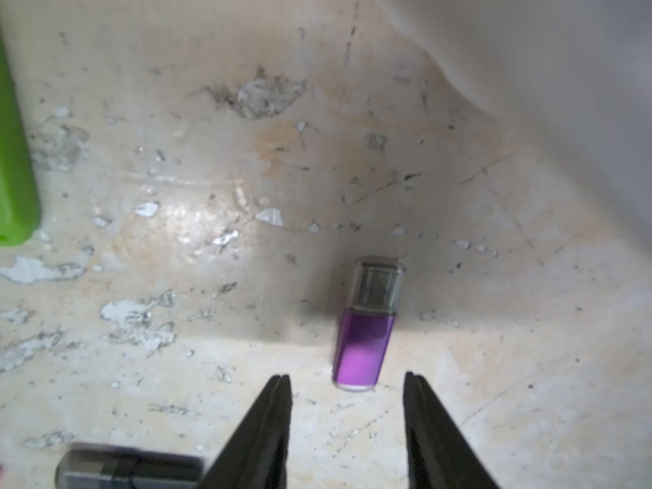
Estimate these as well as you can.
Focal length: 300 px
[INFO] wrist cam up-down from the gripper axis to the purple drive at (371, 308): 2 cm up
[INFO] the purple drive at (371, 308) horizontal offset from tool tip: 1 cm to the right
